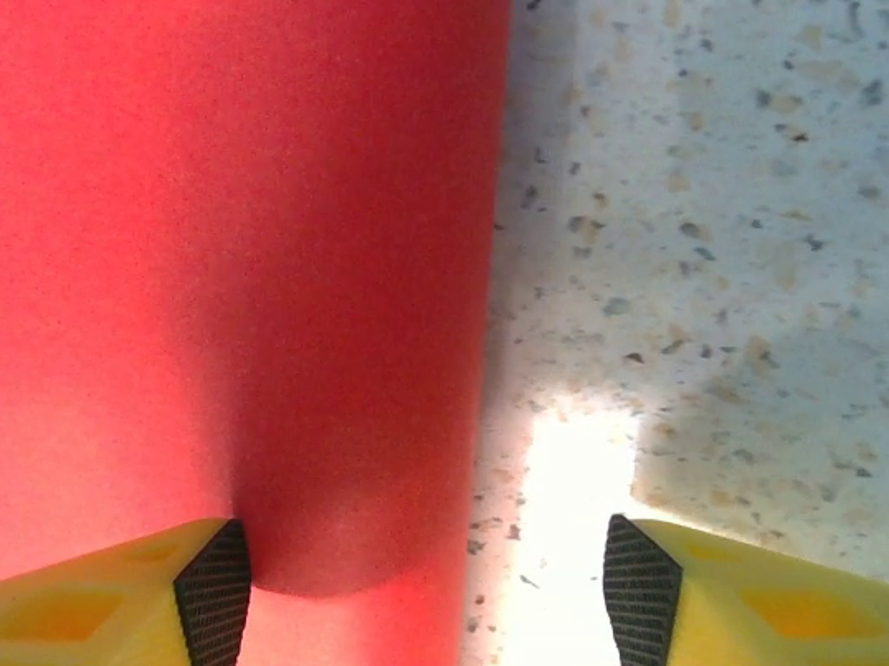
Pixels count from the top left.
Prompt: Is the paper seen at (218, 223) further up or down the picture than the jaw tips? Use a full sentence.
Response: The paper seen at (218, 223) is further up in the picture.

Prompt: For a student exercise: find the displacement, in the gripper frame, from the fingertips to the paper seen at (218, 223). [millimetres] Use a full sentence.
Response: I'd say 30 mm to the left, 42 mm up and 20 mm forward.

